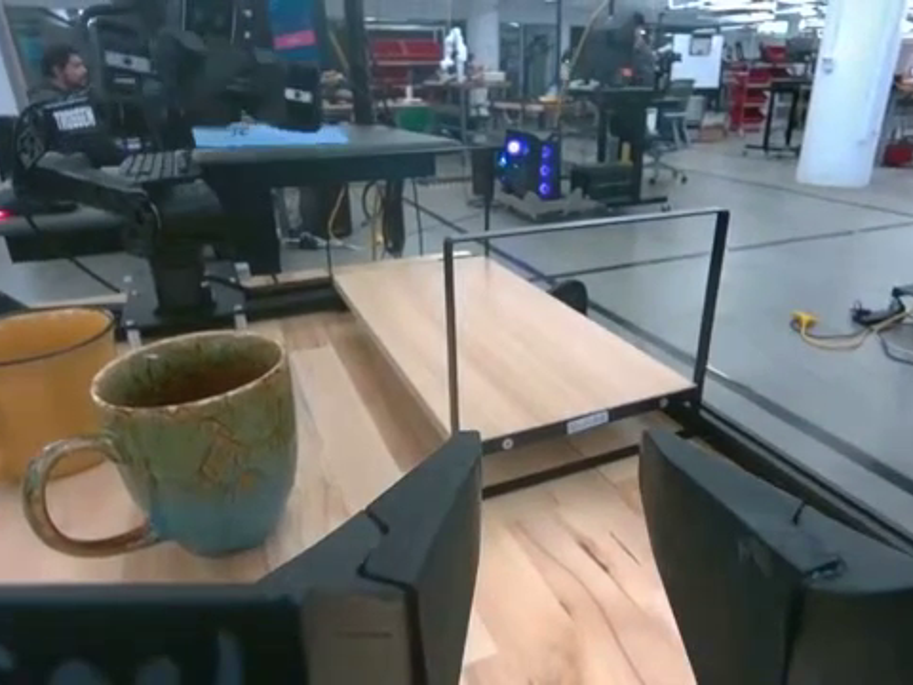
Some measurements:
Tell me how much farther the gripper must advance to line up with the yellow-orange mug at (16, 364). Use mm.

268

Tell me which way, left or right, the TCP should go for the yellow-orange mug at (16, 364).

left

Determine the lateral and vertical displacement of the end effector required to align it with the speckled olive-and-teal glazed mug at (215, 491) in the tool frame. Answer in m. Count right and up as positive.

-0.17, -0.13

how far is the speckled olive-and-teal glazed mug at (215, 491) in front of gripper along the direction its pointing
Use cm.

19

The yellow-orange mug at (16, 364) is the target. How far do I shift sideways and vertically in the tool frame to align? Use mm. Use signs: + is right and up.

-324, -94

